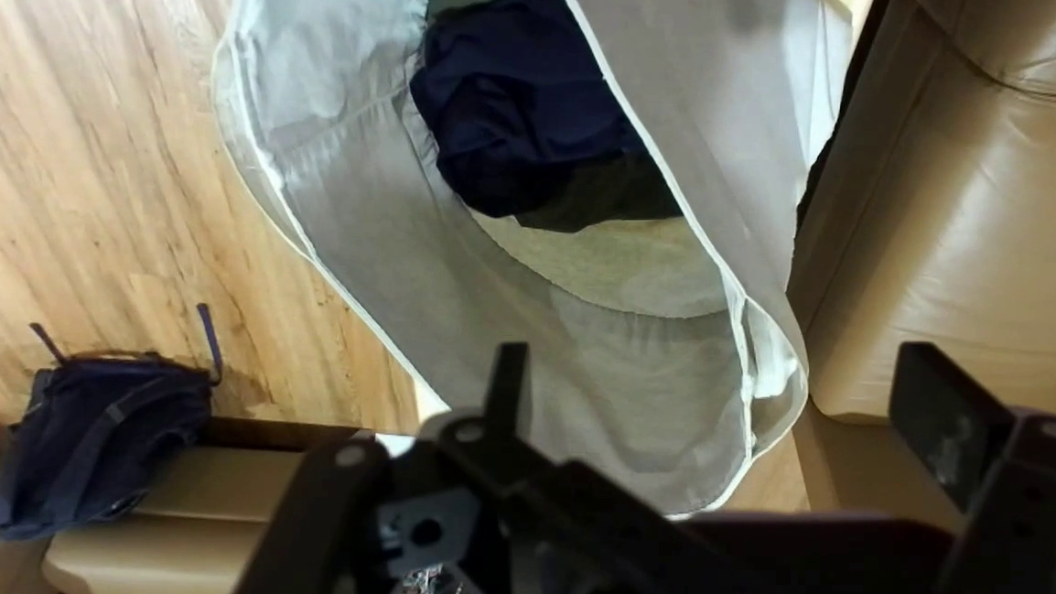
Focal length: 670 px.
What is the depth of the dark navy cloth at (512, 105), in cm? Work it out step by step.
Real size ≈ 17.7 cm
Endpoints: (461, 9), (559, 191)
Apparent size = sqrt((559 - 461)^2 + (191 - 9)^2) = 207 px
Depth = focal length * real size / apparent size = 670 * 17.7 / 207 = 57.3 cm
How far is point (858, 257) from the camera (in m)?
0.956
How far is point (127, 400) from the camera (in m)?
1.582
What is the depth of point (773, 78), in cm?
52.3
